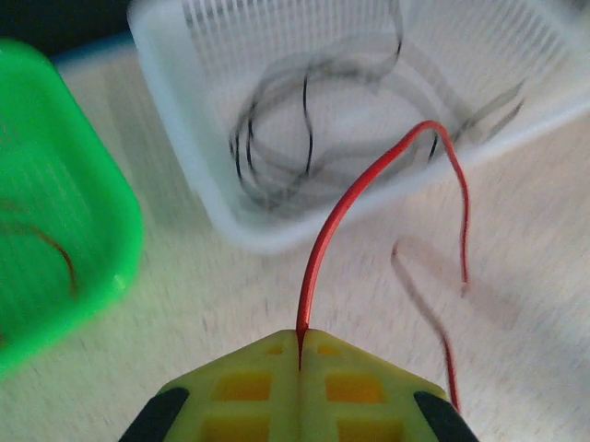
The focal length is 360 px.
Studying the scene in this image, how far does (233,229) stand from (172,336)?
0.444ft

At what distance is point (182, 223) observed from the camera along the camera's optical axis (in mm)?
346

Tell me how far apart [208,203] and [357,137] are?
20.1 centimetres

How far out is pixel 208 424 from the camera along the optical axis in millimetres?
58

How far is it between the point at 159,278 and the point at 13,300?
0.125 meters

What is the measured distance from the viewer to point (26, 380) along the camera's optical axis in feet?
0.953

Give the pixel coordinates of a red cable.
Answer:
(362,180)

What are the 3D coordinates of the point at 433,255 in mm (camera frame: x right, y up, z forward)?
(130, -33, 335)

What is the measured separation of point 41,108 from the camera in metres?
0.328

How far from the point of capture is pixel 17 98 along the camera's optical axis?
12.77 inches

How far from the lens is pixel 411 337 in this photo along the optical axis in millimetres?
307

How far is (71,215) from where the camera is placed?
343 mm

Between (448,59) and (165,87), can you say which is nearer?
(165,87)

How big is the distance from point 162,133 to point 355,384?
37.3 cm

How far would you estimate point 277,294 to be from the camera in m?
0.320

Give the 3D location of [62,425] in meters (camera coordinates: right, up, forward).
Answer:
(-0.182, -0.161, 0.278)

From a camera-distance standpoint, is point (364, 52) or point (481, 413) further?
point (364, 52)

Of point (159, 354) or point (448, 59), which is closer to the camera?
point (159, 354)
